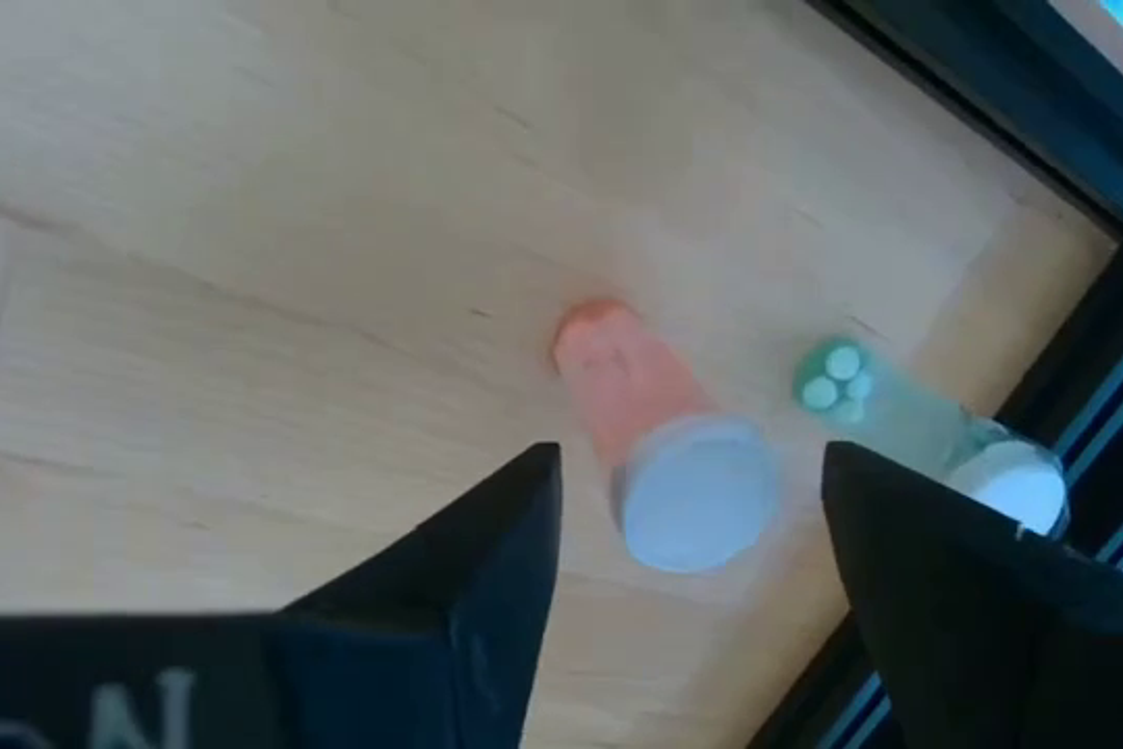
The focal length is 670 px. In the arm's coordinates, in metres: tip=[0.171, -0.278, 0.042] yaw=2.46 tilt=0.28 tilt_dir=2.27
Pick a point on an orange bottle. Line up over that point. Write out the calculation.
Orange bottle: pixel (658, 425)
Spot straight below the gripper: (689, 481)
Gap right in the image ≈ -0.006 m
Gap up in the image ≈ 0.012 m
Image right, in the arm's axes = (cos(yaw), sin(yaw)) = (cos(2.46), sin(2.46)) = (-0.777, 0.630)
Image up, in the arm's axes = (-sin(yaw), cos(yaw)) = (-0.630, -0.777)
Move = gap right × image right + gap up × image up = -0.006 × (-0.777, 0.630) + 0.012 × (-0.630, -0.777) = (-0.003, -0.013) m
New position = tip + move = (0.171, -0.278) + (-0.003, -0.013) = (0.168, -0.291) m
Distance to move = √((-0.003)² + (-0.013)²) = 0.013 m
Lined up before moving (within 0.02 m)? 0.013 < 0.02, so yes
